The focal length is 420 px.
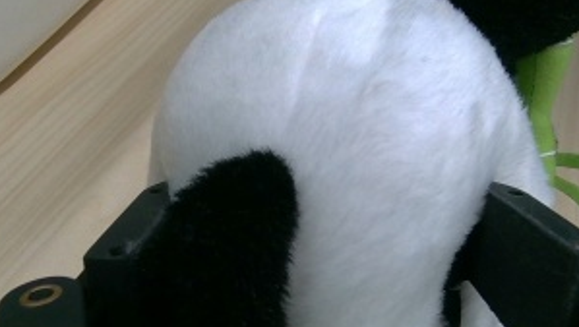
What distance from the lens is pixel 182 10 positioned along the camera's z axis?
0.284 metres

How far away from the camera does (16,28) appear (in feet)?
0.716

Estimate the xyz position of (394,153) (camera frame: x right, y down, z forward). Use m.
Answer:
(0.016, -0.001, 0.064)

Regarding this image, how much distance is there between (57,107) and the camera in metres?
0.226

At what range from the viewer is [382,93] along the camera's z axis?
67 millimetres

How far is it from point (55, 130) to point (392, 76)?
0.666 feet

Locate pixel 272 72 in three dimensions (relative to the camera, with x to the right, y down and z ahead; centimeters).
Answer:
(-0.3, -1.5, 7.0)

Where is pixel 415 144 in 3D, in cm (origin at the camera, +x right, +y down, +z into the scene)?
(2.0, -0.3, 6.5)

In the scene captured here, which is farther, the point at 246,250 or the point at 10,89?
the point at 10,89

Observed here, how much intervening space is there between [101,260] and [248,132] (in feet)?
0.100

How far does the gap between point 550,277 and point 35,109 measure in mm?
242

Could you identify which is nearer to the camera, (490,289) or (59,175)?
(490,289)

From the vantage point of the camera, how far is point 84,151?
213mm

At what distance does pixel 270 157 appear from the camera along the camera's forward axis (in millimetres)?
65

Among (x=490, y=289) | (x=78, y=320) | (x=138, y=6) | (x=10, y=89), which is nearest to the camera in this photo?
(x=78, y=320)

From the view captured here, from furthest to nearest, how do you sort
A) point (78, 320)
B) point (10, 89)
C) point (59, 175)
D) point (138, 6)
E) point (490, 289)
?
point (138, 6), point (10, 89), point (59, 175), point (490, 289), point (78, 320)

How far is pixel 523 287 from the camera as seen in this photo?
7.1cm

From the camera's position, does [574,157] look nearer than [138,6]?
Yes

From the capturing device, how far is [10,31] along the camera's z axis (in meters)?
0.216

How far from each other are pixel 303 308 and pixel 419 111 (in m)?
0.036

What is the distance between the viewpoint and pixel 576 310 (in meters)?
0.061

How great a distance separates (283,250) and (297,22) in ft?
0.126
